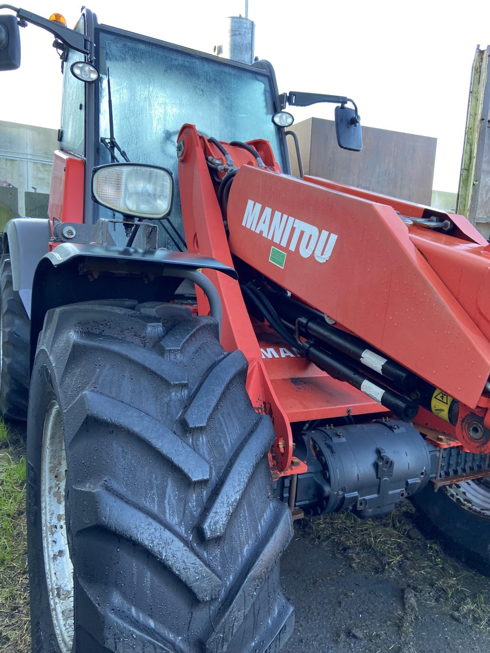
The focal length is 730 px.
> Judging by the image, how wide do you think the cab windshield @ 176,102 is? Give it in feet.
3.1 feet wide.
